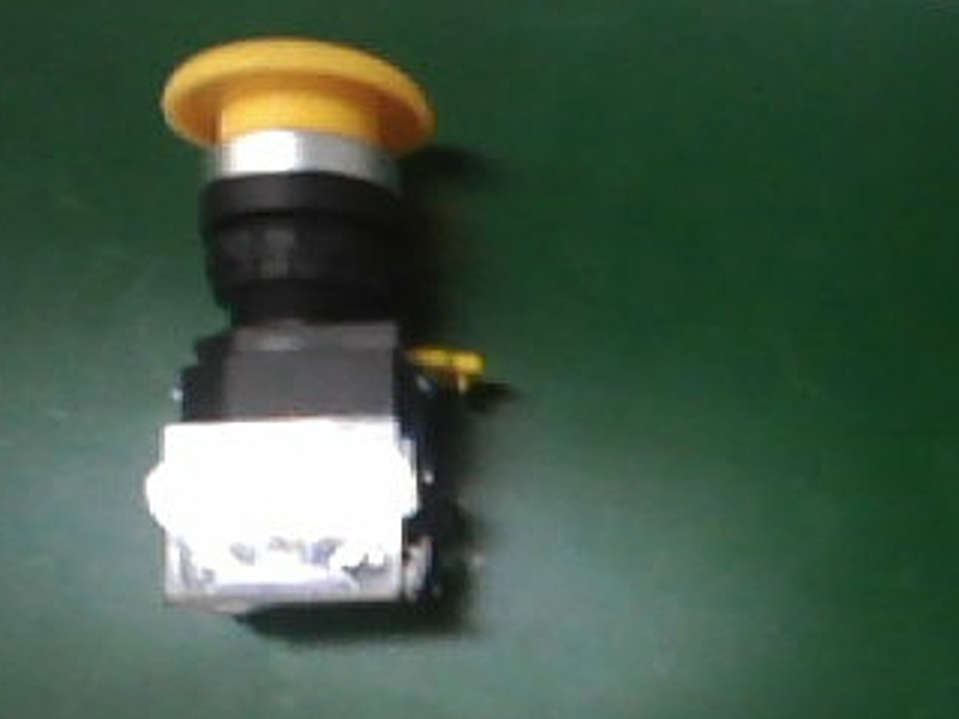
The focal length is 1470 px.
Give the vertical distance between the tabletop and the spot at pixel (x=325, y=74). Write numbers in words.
three centimetres

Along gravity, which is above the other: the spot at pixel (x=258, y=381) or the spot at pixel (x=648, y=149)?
the spot at pixel (x=258, y=381)

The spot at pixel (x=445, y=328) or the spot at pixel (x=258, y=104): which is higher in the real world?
the spot at pixel (x=258, y=104)

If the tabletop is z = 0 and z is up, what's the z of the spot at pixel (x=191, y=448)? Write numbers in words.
two centimetres

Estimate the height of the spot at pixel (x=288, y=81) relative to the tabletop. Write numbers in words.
three centimetres

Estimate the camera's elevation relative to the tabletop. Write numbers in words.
twenty-two centimetres

